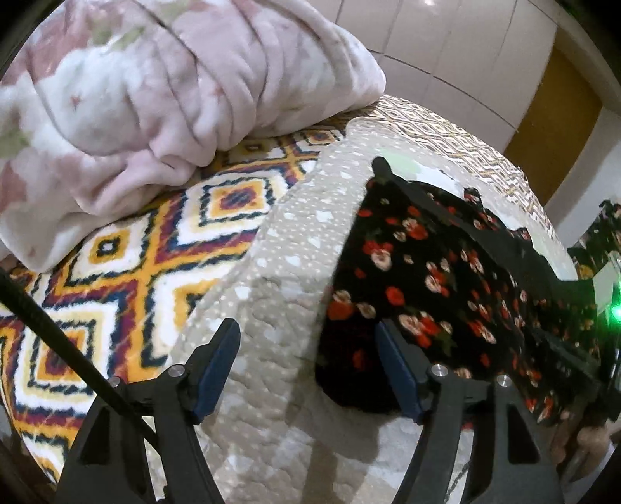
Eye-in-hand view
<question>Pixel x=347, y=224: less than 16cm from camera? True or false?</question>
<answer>false</answer>
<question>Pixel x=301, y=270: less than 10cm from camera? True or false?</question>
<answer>false</answer>
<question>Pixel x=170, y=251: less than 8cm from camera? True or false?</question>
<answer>false</answer>
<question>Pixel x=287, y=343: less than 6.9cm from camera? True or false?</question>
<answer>false</answer>
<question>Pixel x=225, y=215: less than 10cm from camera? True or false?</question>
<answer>false</answer>
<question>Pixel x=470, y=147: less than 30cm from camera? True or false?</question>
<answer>false</answer>
